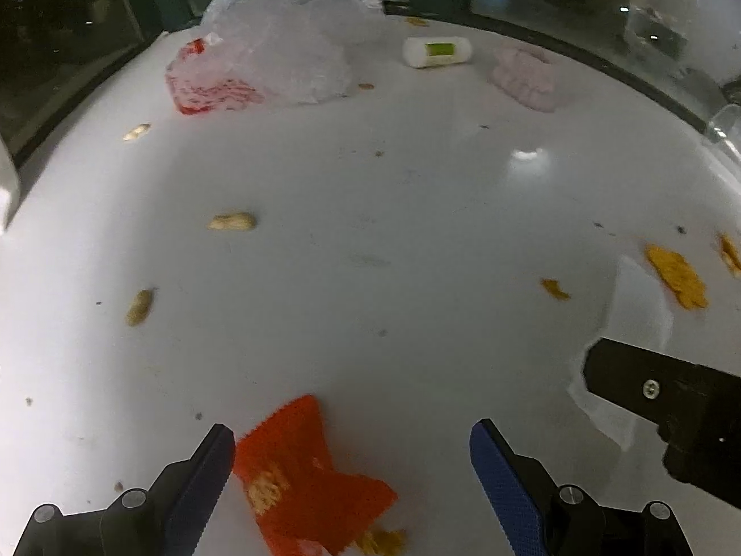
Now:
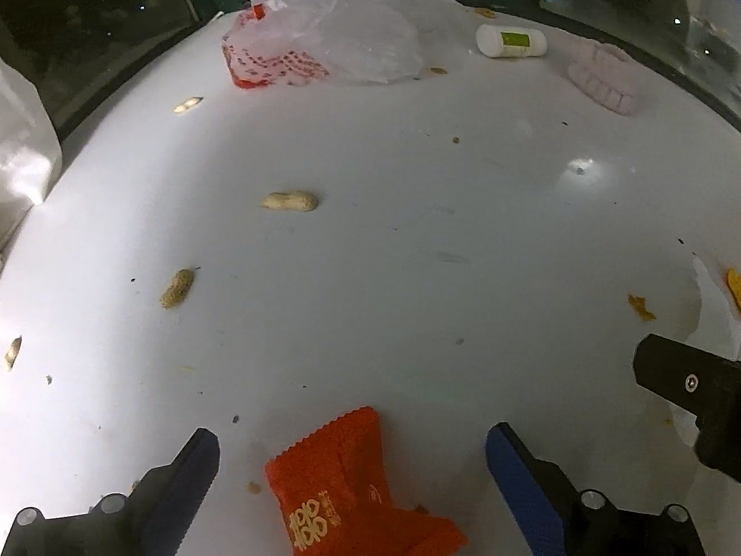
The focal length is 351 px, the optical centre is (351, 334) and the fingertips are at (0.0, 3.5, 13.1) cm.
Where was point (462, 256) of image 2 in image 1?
[386, 260]
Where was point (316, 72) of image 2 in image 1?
[252, 97]
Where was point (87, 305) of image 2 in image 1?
[58, 329]
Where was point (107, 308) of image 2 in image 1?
[77, 330]
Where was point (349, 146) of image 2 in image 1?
[283, 167]
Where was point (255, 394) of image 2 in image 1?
[214, 393]
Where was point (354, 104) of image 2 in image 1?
[287, 126]
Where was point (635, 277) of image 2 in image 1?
[549, 262]
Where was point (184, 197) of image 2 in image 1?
[138, 224]
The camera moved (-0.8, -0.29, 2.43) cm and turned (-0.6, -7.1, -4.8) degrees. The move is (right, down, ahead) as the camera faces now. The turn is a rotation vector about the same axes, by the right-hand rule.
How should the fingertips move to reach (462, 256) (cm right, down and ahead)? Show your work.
Match in image 1: (386, 260)
Lens distortion: too large to triangulate
Estimated depth ≈ 14.5 cm
Right of the camera ≈ 4.8 cm
Down from the camera ≈ -3.4 cm
From the fingertips = (right, down, depth) - fingertips = (4.8, -3.4, 14.5) - (0.0, 3.5, 13.1) = (4.8, -6.9, 1.4) cm
Is that point where the fingertips would close? no
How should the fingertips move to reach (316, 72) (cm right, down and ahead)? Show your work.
Match in image 1: (252, 97)
Lens distortion: too large to triangulate
Estimated depth ≈ 20.1 cm
Right of the camera ≈ -2.5 cm
Down from the camera ≈ -19.0 cm
From the fingertips = (right, down, depth) - fingertips = (-2.5, -19.0, 20.1) - (0.0, 3.5, 13.1) = (-2.5, -22.5, 7.0) cm
Is that point where the fingertips would close? no
